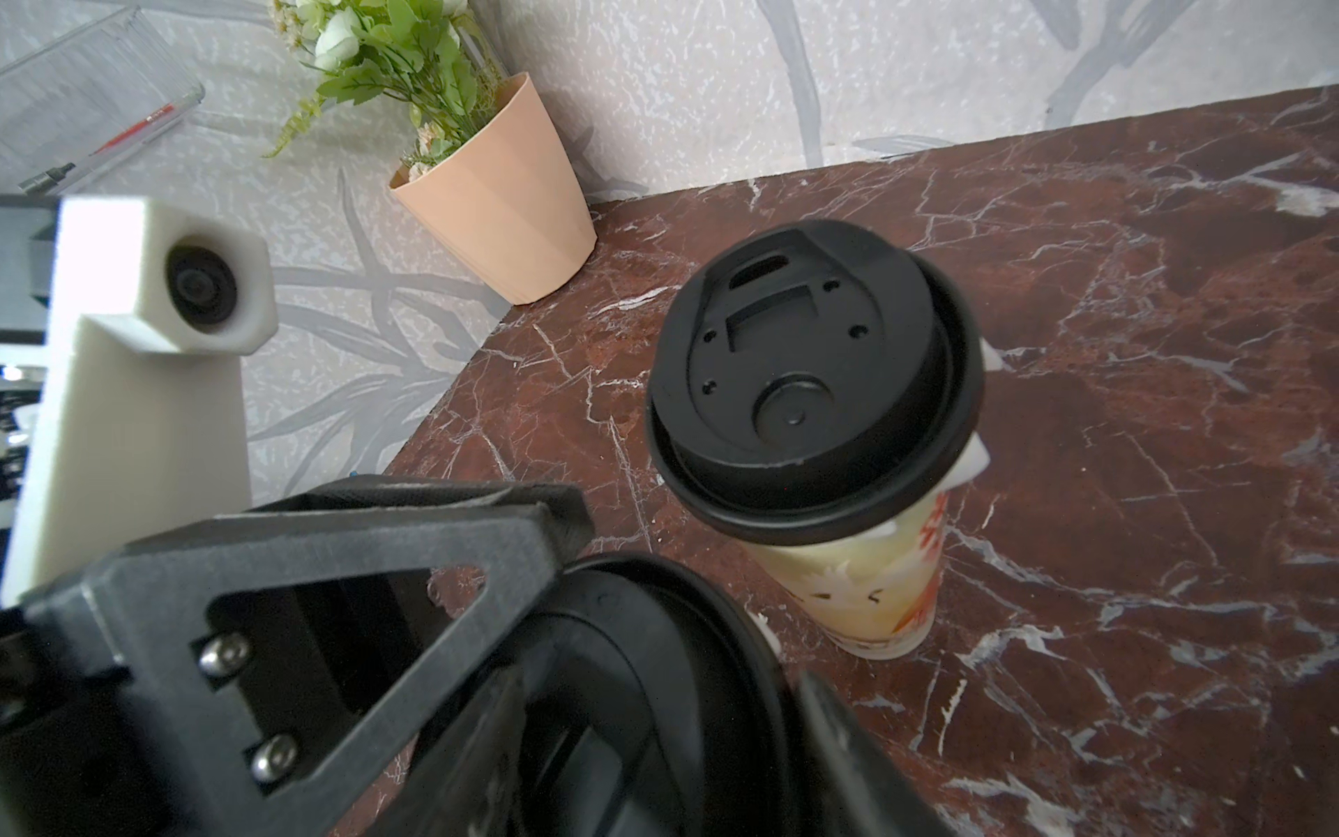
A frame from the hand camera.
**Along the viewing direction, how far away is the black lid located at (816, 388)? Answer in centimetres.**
around 11.2 cm

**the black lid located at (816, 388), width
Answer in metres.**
around 0.085 m

